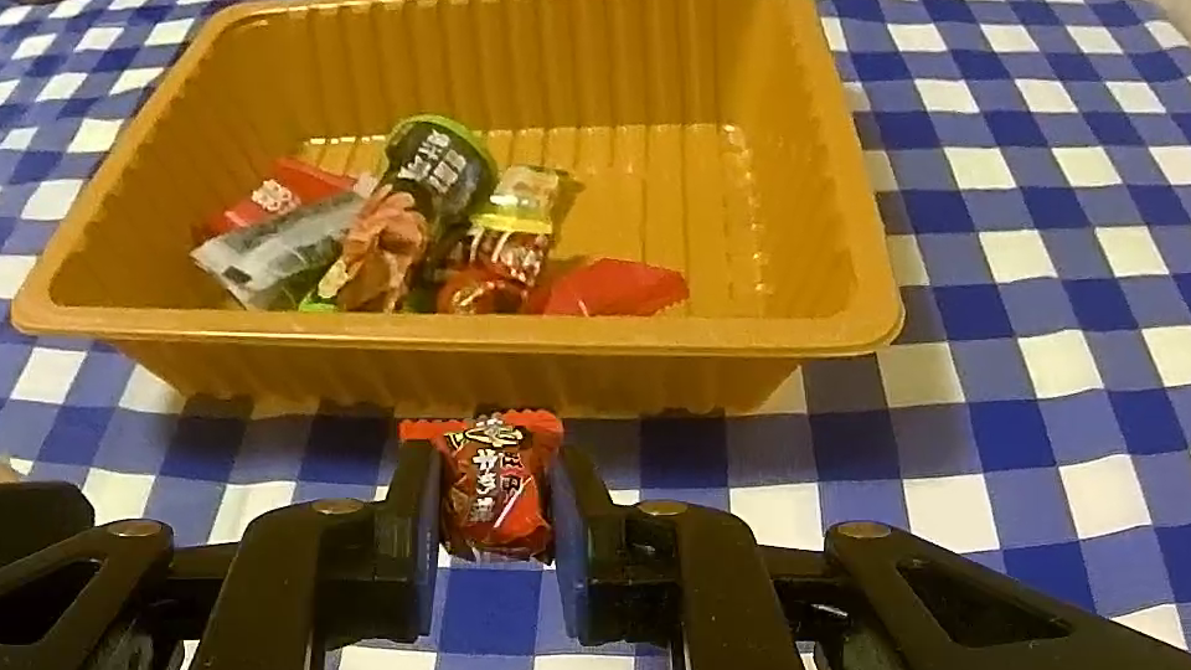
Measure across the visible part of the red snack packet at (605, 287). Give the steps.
Actual span ≈ 4.2 cm
Endpoints: (548, 287), (686, 287)
Span in pixels = 686 − 548 = 138 px
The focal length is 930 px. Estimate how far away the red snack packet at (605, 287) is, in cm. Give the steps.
Distance from the camera = focal length × actual span ÷ span in pixels = 930 × 4.2 ÷ 138 = 28.3 cm
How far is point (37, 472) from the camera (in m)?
0.30
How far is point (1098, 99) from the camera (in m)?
0.38
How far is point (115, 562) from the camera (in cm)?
8.0
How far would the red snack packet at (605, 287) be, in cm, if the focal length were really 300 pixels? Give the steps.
Distance from the camera = focal length × actual span ÷ span in pixels = 300 × 4.2 ÷ 138 = 9.1 cm
